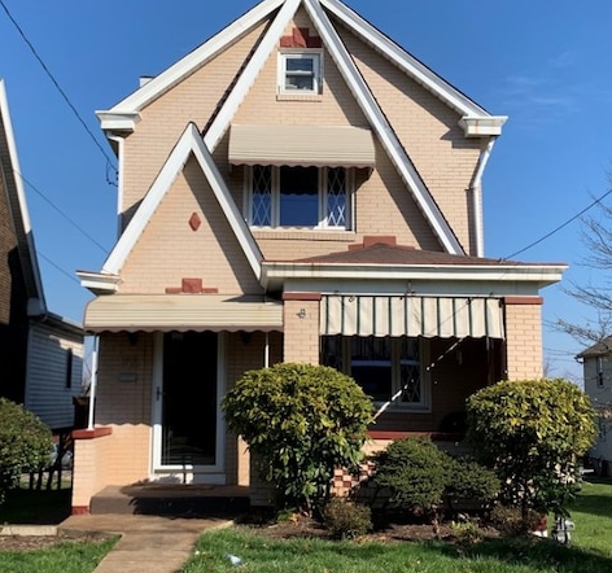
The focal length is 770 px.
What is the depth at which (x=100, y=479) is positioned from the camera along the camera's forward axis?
11093mm

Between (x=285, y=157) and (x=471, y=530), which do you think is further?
(x=285, y=157)

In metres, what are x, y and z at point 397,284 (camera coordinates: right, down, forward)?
(1.25, -0.03, 10.64)

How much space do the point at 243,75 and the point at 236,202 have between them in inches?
96.6

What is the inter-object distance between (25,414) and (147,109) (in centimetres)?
698

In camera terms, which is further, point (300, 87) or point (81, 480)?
point (300, 87)

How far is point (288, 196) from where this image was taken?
14328mm

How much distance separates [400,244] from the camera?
14.0 m

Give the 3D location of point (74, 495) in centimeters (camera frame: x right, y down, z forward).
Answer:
(-308, 279, 1036)

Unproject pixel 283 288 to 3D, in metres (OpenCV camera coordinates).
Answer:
(-0.32, 0.02, 10.85)

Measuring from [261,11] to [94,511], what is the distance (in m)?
9.76

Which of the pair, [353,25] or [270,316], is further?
[353,25]

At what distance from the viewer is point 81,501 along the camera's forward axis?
10354 mm

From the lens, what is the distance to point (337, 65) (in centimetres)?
1450

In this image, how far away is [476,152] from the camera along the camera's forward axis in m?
14.8

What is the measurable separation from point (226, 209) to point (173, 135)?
2.97m

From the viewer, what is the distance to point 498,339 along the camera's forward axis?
10770 millimetres

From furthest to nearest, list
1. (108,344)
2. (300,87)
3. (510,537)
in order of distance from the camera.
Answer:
1. (300,87)
2. (108,344)
3. (510,537)

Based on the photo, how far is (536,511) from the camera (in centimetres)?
928

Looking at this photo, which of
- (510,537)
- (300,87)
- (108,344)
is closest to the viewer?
(510,537)

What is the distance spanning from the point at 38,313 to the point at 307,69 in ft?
35.3

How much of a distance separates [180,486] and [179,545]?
3.23 m

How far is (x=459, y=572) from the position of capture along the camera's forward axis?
718cm
